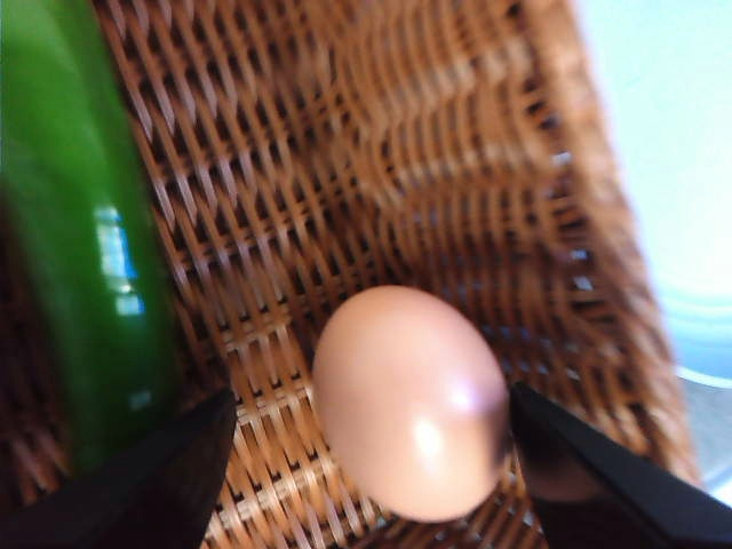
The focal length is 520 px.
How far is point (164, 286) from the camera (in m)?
0.111
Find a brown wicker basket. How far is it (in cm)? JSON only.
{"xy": [336, 149], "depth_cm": 13.9}
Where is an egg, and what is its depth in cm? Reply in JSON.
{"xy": [410, 395], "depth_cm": 10.9}
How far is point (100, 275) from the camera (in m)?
0.096
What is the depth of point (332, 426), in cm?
11.9
